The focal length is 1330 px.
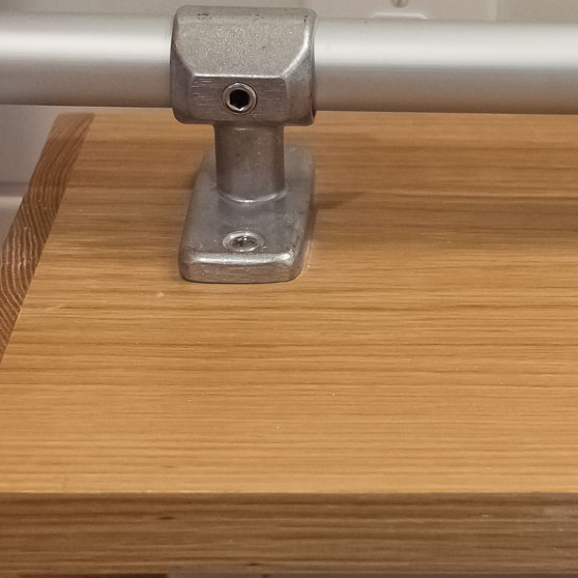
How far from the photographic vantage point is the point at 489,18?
64 cm

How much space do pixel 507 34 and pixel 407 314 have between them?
112 mm

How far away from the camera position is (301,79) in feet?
1.60

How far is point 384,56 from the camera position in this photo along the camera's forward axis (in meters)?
0.49

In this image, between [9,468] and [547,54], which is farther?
[547,54]

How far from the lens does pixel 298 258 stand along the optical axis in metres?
0.51

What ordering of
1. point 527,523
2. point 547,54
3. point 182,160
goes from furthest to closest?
point 182,160 > point 547,54 > point 527,523

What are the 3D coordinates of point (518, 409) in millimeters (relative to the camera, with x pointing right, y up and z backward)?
(73, -38, -421)

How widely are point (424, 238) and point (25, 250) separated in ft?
0.52

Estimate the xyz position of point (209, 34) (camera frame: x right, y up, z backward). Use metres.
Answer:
(-0.03, 0.09, -0.49)

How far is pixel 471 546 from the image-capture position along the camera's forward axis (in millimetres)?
398

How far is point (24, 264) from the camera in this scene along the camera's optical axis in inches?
20.6

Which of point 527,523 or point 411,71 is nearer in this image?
point 527,523

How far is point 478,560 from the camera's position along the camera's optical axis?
40 cm

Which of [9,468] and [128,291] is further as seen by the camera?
[128,291]

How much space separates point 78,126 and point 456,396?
0.28 metres

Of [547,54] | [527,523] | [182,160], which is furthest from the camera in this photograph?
[182,160]

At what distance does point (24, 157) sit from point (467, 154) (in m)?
0.26

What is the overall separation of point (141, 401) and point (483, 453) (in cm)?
11

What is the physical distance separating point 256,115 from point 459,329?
11 centimetres

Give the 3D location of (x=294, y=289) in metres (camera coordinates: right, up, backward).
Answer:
(0.00, 0.00, -0.50)

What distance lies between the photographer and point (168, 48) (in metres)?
0.50

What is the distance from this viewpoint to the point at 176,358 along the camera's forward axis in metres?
0.46
